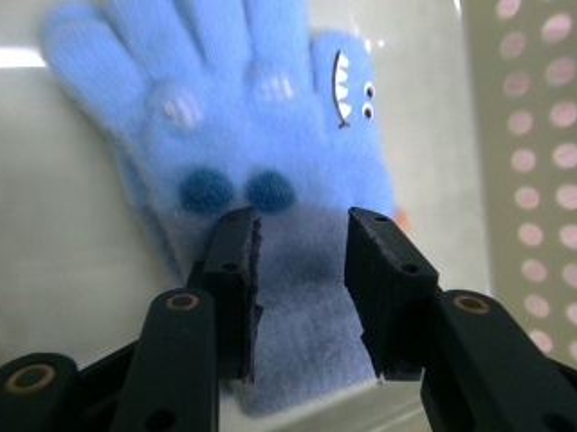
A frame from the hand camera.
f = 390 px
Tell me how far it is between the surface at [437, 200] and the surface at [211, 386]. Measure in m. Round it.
0.14
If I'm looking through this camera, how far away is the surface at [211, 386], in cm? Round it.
5
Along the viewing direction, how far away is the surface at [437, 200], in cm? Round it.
17
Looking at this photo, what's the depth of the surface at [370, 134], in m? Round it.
0.13
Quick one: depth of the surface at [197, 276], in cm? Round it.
8
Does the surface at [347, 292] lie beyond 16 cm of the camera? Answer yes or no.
No
